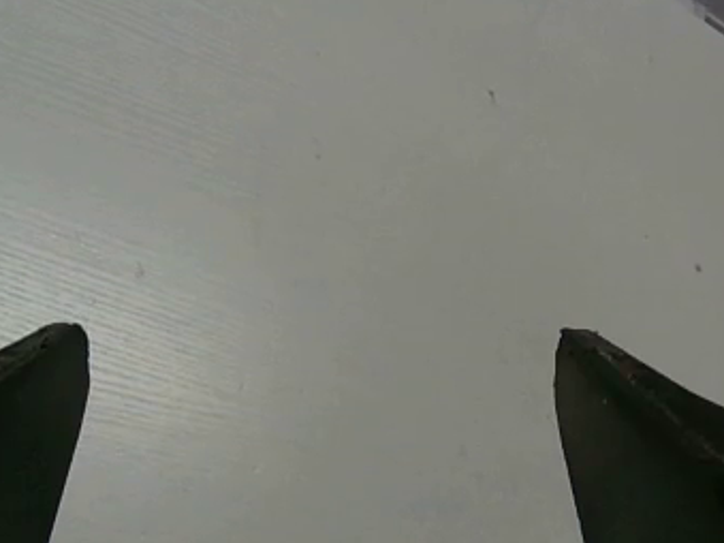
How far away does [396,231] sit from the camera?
46.8cm

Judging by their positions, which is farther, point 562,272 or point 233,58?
point 562,272

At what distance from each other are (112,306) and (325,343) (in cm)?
11.0

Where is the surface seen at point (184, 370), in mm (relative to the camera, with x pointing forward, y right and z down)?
(387, -82, 46)

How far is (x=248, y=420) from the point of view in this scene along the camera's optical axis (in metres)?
0.40

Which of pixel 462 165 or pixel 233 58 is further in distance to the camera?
pixel 462 165

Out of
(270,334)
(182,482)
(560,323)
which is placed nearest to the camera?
(182,482)

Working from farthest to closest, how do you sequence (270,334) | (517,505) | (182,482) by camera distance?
(517,505), (270,334), (182,482)

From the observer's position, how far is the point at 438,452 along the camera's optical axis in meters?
0.45

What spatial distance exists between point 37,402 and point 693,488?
9.2 cm

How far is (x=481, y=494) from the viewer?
462mm

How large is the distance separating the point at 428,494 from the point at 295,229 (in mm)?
155

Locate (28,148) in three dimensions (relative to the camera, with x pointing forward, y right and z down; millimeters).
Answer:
(370, -149, -55)

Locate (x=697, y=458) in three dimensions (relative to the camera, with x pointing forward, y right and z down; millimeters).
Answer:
(89, 35, 20)

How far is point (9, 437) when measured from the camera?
11.7 cm

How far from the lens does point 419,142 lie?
1.609 ft

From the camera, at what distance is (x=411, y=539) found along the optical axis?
432mm

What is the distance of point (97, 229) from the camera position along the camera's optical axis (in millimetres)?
380

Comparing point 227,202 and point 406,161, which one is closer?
point 227,202

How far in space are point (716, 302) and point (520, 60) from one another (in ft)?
0.75

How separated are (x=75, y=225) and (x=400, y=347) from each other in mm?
180

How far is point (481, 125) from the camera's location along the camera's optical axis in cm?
52.0

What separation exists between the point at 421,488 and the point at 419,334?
81 millimetres
